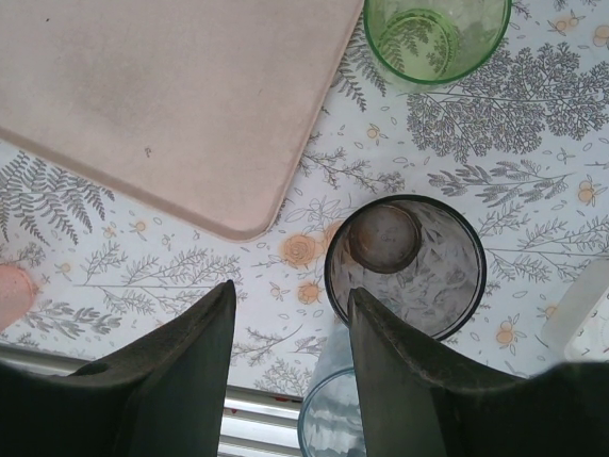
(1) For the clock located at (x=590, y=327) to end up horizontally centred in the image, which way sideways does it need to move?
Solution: left
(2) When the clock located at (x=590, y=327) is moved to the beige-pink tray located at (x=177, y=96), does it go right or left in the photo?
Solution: left
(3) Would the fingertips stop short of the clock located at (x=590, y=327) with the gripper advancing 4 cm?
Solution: yes
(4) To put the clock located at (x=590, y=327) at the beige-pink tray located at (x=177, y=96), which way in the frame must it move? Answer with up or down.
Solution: up
